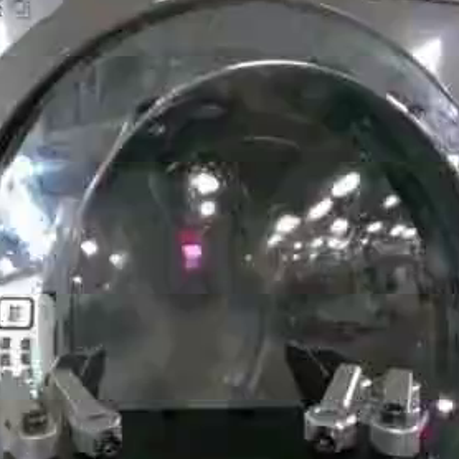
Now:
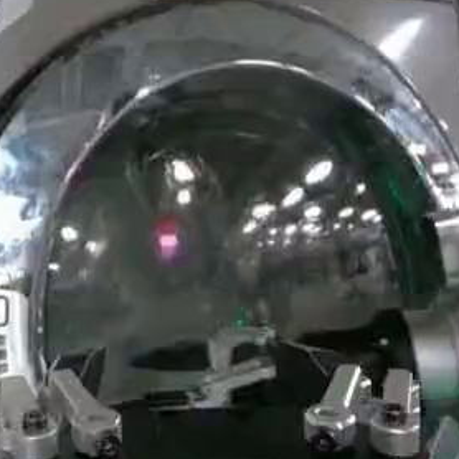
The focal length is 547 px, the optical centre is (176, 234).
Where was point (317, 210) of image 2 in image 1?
[345, 224]
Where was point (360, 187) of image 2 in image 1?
[391, 200]
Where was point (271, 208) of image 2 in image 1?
[297, 221]
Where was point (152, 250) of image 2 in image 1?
[177, 262]
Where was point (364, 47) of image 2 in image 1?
[397, 50]
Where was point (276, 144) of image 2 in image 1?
[304, 153]
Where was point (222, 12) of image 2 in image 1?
[252, 13]
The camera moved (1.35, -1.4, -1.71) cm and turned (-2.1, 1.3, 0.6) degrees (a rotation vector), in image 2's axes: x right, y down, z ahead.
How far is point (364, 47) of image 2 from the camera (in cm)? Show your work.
Same point in image 1: (397, 50)
Lens distortion: small
Without the rotation = (397, 50) rotated by (2.1, -1.3, -0.6) degrees = (383, 27)
Disparity in y = 27 - 47 = -20 px
Pixels from centre = 27 - 234 = -207 px
Depth = (focal length * move down - pixels from centre * move ahead) / disparity = (547 * (-1.4) - (-207) * (-1.71)) / (-20) = (-765.8 - 353.97) / (-20) = -1119.77 / (-20) = 56.0 cm
